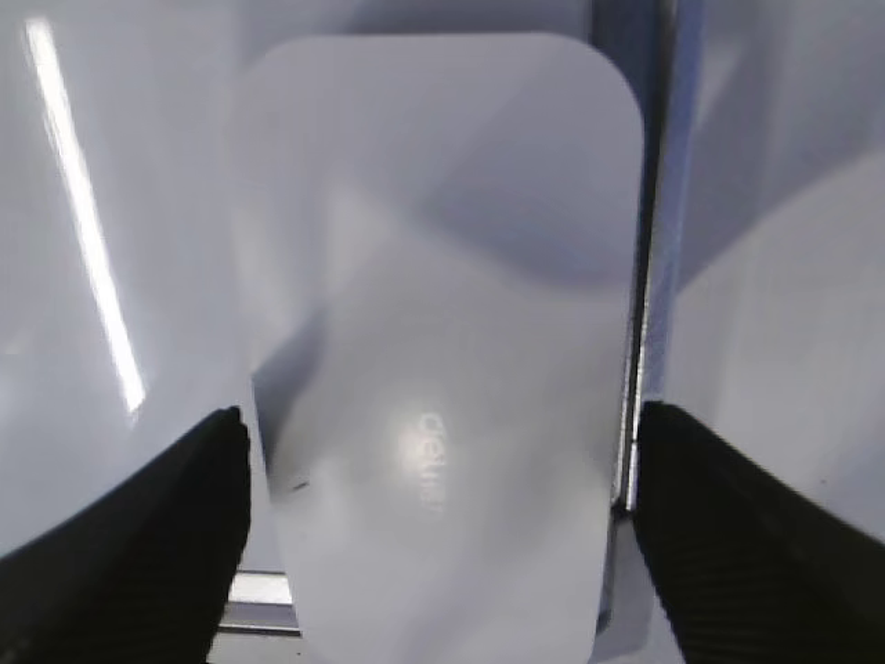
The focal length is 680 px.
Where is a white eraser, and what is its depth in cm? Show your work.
Location: (430, 248)
Opposite edges: (252, 348), (627, 348)
Size in pixels = 627 − 252 = 375 px
True size ≈ 6.1 cm
Depth = focal length × true size ÷ size in pixels = 680 × 6.1 ÷ 375 = 11.1 cm
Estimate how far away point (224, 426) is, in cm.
11.0
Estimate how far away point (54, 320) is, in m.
0.16
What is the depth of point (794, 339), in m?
0.15
